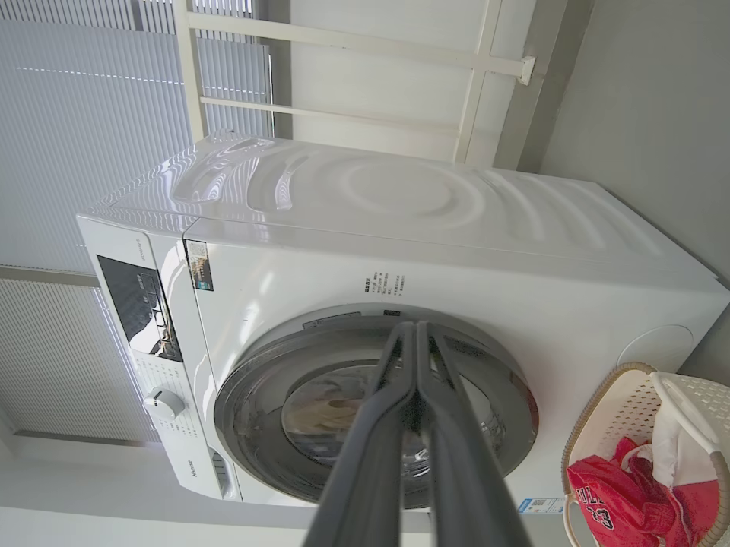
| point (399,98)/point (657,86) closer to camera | point (657,86) |
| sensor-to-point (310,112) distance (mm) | 1247 |
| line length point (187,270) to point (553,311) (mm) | 473 |
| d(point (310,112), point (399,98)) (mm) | 295 |
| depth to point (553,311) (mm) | 472 |
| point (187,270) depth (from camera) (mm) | 493 |
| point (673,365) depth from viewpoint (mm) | 506 |
